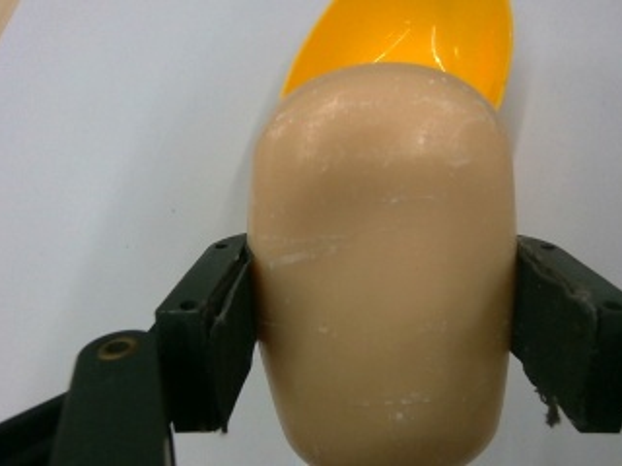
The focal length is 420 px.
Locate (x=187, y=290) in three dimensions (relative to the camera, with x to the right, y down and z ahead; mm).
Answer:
(-22, 10, 78)

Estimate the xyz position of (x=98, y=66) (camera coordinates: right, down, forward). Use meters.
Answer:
(-0.126, -0.099, 0.261)

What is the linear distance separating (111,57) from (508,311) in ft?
0.873

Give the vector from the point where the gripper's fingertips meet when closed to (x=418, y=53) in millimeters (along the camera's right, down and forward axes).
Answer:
(31, -91, 79)

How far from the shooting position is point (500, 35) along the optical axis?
0.542 ft

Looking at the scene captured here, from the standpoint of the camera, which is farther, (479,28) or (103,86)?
(103,86)

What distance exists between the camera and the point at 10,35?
0.926ft

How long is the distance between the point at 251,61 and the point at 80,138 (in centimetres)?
10.7

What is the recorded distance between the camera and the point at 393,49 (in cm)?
19.4

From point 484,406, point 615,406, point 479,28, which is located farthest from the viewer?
point 479,28

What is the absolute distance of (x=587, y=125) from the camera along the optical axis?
18.9 cm

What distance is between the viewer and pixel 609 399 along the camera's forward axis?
0.215ft

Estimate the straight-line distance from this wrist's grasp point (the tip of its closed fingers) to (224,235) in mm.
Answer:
121

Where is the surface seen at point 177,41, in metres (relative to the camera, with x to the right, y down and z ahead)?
(-0.078, -0.112, 0.254)

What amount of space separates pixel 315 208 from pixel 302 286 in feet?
0.052

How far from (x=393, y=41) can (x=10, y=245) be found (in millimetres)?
227

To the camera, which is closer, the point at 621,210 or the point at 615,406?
the point at 615,406

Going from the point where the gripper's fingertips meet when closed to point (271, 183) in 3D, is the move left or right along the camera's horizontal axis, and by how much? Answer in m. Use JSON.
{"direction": "left", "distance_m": 0.027}

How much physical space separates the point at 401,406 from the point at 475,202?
0.139 ft

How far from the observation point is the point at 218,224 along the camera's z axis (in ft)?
0.715

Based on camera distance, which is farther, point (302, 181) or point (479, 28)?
point (479, 28)

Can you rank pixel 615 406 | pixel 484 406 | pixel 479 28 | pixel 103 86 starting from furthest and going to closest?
pixel 103 86 > pixel 479 28 > pixel 484 406 > pixel 615 406

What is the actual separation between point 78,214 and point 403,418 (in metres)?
0.216

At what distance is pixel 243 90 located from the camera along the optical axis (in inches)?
9.26

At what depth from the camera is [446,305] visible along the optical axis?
3.12 inches

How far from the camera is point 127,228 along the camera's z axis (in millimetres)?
229

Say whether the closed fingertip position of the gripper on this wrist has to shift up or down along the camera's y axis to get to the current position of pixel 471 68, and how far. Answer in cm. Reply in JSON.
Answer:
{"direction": "up", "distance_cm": 7.9}
